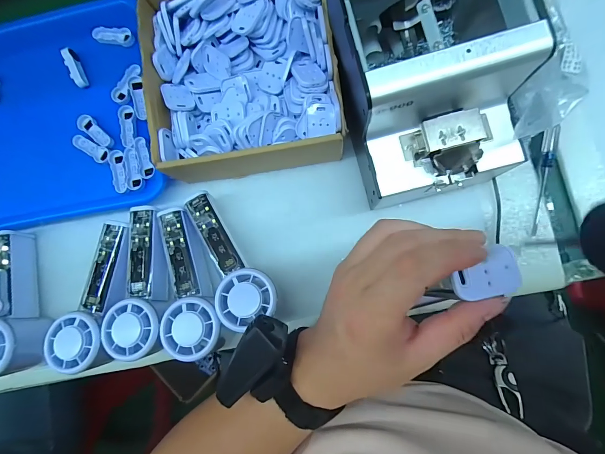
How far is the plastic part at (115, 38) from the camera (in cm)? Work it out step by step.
Edges: (91, 32), (135, 39)
True span ≈ 5.5 cm
Span in pixels = √((135 - 91)² + (39 - 32)²) = 45 px
Focal length ≈ 320 px
Distance = focal length · true span / span in pixels = 320 · 5.5 / 45 = 39.1 cm
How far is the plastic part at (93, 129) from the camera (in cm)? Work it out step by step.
Edges: (78, 117), (112, 145)
True span ≈ 5.3 cm
Span in pixels = √((112 - 78)² + (145 - 117)²) = 44 px
Distance = focal length · true span / span in pixels = 320 · 5.3 / 44 = 38.5 cm
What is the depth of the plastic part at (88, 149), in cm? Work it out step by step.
Edges: (72, 140), (107, 158)
True span ≈ 4.8 cm
Span in pixels = √((107 - 72)² + (158 - 140)²) = 39 px
Distance = focal length · true span / span in pixels = 320 · 4.8 / 39 = 39.4 cm
